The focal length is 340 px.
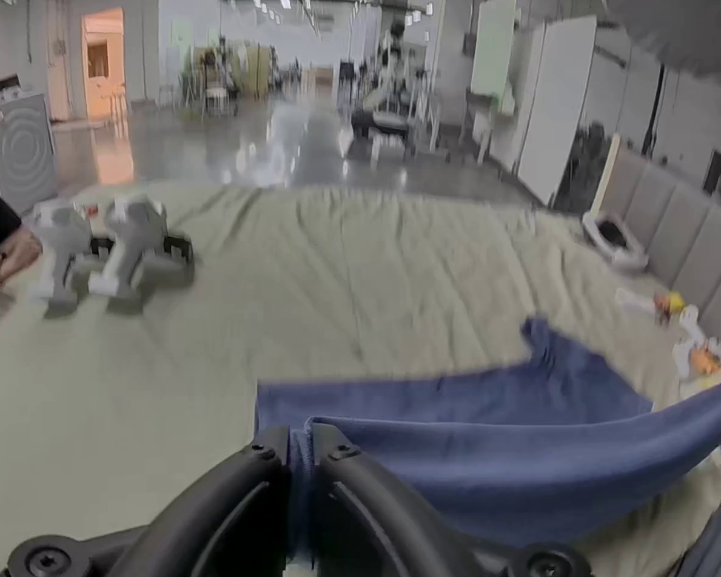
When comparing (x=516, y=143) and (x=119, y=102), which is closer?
(x=516, y=143)

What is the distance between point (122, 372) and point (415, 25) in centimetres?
733.5

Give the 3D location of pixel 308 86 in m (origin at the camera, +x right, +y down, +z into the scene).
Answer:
(-0.873, -3.860, 5.799)

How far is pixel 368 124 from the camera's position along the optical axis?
377.6cm

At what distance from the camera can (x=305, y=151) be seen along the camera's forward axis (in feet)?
11.085

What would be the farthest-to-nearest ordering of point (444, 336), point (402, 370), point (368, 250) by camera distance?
1. point (368, 250)
2. point (444, 336)
3. point (402, 370)

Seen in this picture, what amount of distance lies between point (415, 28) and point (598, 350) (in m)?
7.032

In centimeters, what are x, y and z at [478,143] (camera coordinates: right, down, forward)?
(174.1, -203.5, 452.8)

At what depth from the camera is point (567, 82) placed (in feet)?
7.683

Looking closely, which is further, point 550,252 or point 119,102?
point 119,102

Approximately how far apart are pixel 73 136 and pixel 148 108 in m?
1.871

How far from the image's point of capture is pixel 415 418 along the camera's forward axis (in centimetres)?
43.1

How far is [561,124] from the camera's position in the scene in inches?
98.63

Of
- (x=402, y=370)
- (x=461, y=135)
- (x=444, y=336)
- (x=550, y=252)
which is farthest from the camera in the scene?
(x=461, y=135)

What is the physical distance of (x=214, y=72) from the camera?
485.5cm

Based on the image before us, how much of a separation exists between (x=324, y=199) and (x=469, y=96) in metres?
3.368

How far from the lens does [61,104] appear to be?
4220 mm

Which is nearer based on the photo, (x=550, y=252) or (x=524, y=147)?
(x=550, y=252)

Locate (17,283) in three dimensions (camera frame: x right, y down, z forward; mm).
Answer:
(-717, -6, 477)

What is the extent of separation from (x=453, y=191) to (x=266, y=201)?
228.7 centimetres

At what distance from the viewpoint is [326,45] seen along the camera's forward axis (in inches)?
225.21

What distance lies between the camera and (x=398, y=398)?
451mm

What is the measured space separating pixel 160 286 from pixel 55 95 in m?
7.262
